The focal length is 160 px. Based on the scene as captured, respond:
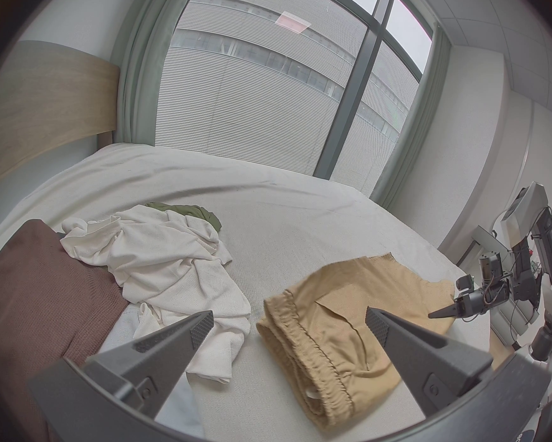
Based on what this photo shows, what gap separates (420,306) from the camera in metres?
0.268

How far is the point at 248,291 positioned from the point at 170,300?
0.375ft

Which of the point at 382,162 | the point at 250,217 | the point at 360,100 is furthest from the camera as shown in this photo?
the point at 382,162

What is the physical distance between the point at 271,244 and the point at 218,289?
0.176 metres

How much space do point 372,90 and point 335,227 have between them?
1.462 metres

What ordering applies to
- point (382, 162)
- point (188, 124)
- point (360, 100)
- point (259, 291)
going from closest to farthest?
point (259, 291) < point (188, 124) < point (360, 100) < point (382, 162)

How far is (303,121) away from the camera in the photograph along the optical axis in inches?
46.49

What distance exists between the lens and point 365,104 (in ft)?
3.729

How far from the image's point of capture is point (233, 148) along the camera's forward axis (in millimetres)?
1106

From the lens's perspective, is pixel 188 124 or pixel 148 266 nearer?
pixel 148 266

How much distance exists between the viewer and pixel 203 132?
38.53 inches

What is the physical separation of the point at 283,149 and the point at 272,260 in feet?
3.740

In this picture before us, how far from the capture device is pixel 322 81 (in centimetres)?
104.1

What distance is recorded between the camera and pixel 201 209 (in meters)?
0.323

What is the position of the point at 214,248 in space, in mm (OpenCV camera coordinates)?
(-105, 46, 266)

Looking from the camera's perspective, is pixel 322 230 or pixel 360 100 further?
pixel 360 100

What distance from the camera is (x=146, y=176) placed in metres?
0.442

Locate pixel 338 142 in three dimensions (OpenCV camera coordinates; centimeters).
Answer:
(51.8, -66.5, 123.8)

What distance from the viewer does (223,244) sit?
29.6cm

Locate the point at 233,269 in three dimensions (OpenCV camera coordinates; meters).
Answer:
(-0.072, 0.080, 0.262)

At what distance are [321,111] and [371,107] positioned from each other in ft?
1.640

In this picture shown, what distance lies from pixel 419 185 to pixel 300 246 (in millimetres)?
1957

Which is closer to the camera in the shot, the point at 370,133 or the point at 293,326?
the point at 293,326
